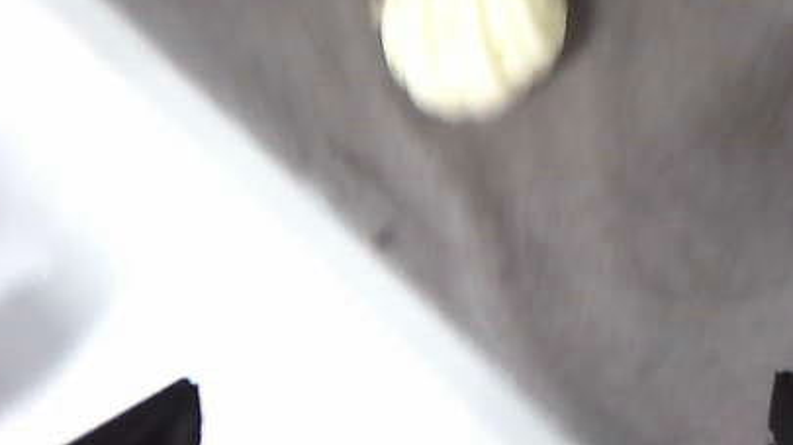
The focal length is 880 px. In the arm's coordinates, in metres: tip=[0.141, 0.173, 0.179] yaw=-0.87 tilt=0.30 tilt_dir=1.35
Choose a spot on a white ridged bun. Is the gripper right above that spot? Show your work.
White ridged bun: at (472, 10)
Spot straight below the gripper: (575, 223)
Error right in the picture ≈ -0.027 m
Error up in the picture ≈ 0.064 m
Picture right, in the arm's axes = (cos(yaw), sin(yaw)) = (cos(-0.87), sin(-0.87)) = (0.645, -0.764)
Picture up, in the arm's axes = (-sin(yaw), cos(yaw)) = (0.764, 0.645)
Move = error right * picture right + error up * picture up = -0.027 * (0.645, -0.764) + 0.064 * (0.764, 0.645) = (0.031, 0.062) m
New position = tip + move = (0.141, 0.173) + (0.031, 0.062) = (0.172, 0.235) m
Length of the move = sqrt(0.031^2 + 0.062^2) = 0.069 m
Lined up (within 0.02 m)? 0.069 >= 0.02, so no
